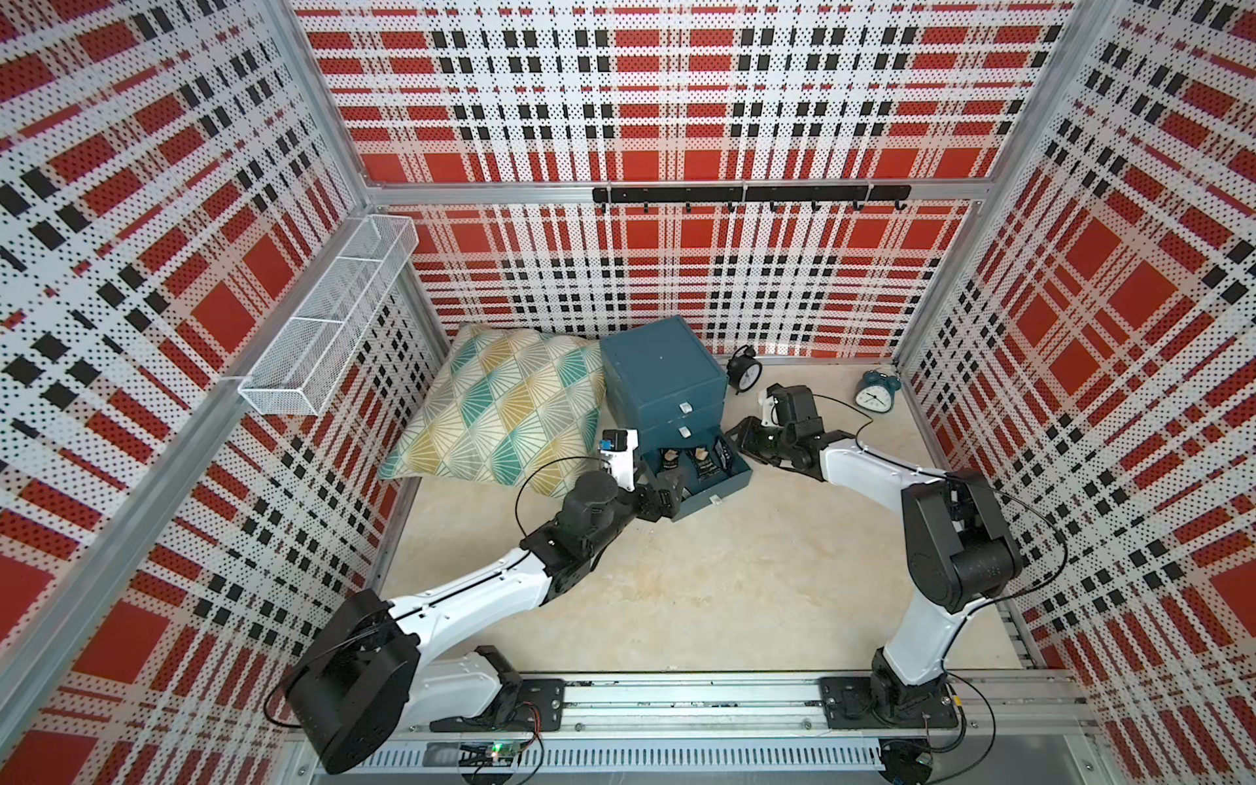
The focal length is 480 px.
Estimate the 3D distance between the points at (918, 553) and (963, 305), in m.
0.756
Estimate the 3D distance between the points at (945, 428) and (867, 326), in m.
0.306
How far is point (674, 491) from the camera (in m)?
0.744
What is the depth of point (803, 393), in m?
0.763
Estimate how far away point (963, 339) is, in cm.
104.3
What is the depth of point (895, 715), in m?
0.674
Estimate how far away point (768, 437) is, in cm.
84.0
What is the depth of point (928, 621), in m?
0.560
